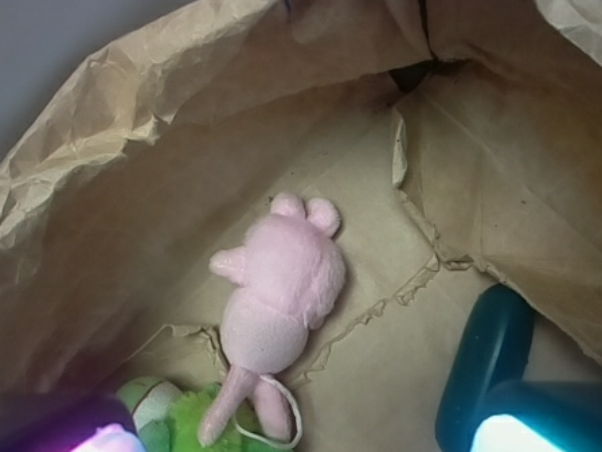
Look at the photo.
### Which is nearer in depth, the lime-green plush at column 211, row 443 or the surface at column 454, row 112?
1. the lime-green plush at column 211, row 443 2. the surface at column 454, row 112
1

### closer one? the surface at column 383, row 120 / the pink bunny at column 276, row 291
1. the pink bunny at column 276, row 291 2. the surface at column 383, row 120
1

### If I'm looking through this camera, how far away is the surface at column 168, row 232?
1. 0.020 m 2. 0.202 m 3. 0.094 m 4. 0.044 m
2

### Distance, the lime-green plush at column 211, row 443 to the pink bunny at column 276, row 291?
1. 0.029 m 2. 0.020 m 3. 0.042 m 4. 0.061 m
4

### Compare the depth of the surface at column 172, row 425 and the surface at column 395, row 234; which is closer to the camera?
1. the surface at column 172, row 425 2. the surface at column 395, row 234
1

### Given 0.081 m, is the surface at column 460, row 366 nearer the camera than that?
1. No 2. Yes
1

